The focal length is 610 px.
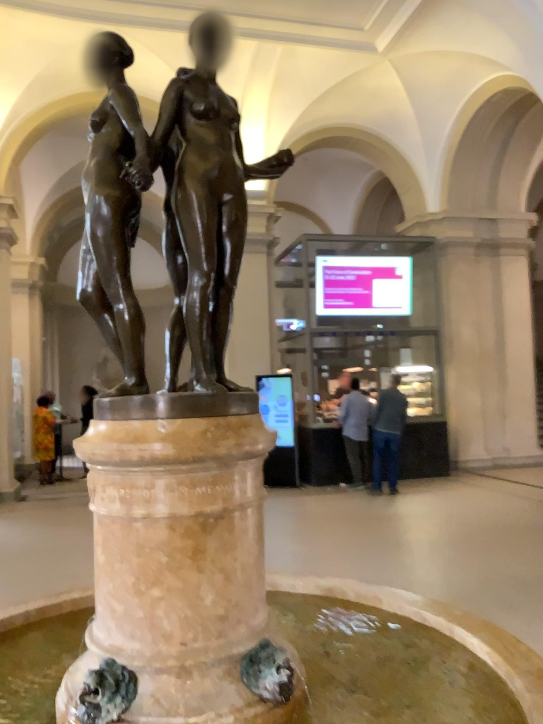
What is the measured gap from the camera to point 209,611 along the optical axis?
1.43 m

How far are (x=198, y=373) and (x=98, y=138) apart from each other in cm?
66

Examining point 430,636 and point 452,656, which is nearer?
point 452,656

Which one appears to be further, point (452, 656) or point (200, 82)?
point (452, 656)

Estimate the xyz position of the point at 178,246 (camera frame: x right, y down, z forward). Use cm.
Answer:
(-24, -29, 156)

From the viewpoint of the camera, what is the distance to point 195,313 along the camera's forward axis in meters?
1.58

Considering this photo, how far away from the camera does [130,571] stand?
4.70 ft

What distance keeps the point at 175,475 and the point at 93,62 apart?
1.12 meters

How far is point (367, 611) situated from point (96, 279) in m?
1.52

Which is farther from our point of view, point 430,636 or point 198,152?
point 430,636

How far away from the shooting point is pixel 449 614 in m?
2.02

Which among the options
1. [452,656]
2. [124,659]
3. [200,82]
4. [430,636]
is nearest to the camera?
[124,659]

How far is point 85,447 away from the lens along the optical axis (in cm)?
145

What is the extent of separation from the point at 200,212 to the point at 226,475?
2.12 feet

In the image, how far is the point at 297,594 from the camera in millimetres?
2395

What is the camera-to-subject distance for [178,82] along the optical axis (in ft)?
5.14

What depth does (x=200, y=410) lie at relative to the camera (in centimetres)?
146

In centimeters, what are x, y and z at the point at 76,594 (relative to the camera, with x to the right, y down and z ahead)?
(-74, 88, 229)

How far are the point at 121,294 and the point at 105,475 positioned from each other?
0.45m

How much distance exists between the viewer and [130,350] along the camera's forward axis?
5.16ft

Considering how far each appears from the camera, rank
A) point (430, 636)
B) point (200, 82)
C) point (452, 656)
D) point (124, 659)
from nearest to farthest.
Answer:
point (124, 659)
point (200, 82)
point (452, 656)
point (430, 636)

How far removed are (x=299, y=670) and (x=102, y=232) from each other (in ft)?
4.00

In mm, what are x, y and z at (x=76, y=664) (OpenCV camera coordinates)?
(-464, 721, 1440)
